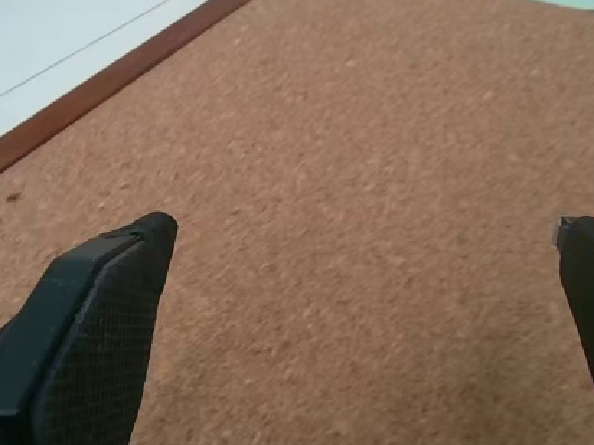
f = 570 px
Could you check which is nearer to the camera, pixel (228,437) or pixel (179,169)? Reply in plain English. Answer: In the comparison between pixel (228,437) and pixel (179,169), the closer to the camera is pixel (228,437).
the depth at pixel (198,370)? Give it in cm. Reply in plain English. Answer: Pixel (198,370) lies at roughly 15.5 centimetres from the camera.
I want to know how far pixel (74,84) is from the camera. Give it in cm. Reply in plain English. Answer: The picture puts pixel (74,84) at a depth of 27.5 centimetres.
